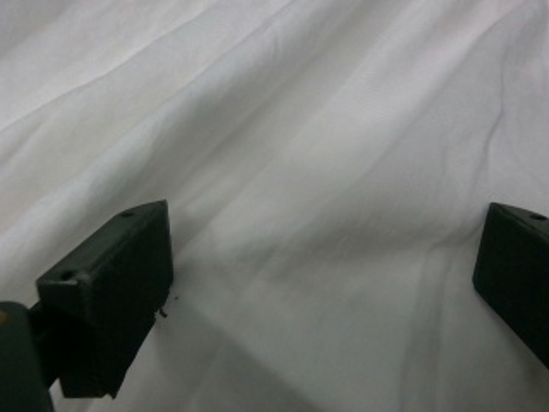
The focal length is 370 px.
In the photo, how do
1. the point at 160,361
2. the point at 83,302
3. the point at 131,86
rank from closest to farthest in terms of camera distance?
the point at 83,302 < the point at 160,361 < the point at 131,86

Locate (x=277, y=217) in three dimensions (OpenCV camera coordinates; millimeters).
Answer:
(1, 3, 115)

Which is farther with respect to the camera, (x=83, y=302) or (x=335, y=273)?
(x=335, y=273)

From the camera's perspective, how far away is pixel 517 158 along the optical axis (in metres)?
0.130

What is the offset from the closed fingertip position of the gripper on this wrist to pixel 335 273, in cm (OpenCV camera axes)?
(0.8, 1.6, 1.3)

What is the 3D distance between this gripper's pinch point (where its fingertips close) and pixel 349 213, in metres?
0.019

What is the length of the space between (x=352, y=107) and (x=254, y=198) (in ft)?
0.175

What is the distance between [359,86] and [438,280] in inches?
3.12

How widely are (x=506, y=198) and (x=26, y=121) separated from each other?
0.179 meters

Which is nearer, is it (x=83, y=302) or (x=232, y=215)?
(x=83, y=302)

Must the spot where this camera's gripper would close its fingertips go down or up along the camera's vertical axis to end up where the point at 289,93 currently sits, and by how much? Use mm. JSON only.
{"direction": "up", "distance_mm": 51}

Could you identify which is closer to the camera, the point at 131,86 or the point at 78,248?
the point at 78,248

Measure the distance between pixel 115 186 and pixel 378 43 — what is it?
0.117 metres

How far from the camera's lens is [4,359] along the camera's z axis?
0.052 metres

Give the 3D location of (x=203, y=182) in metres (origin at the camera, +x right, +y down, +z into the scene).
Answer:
(-0.027, -0.009, 0.142)

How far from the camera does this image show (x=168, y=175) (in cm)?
14.2

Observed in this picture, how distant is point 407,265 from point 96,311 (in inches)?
3.78

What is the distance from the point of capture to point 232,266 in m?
0.110

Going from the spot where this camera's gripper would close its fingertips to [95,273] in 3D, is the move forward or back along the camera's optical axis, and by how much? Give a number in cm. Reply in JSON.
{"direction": "back", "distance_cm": 4.7}

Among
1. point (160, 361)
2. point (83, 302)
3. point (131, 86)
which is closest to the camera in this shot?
point (83, 302)

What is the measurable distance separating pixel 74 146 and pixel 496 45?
0.170m

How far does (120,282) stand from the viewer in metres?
0.074

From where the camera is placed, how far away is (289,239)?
11.1 cm

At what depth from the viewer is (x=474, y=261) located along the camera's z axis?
0.112 meters

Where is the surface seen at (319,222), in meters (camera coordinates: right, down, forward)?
(0.015, 0.006, 0.126)

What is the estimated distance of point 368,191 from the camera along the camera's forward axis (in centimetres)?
12.7

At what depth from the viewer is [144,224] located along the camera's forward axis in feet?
0.278
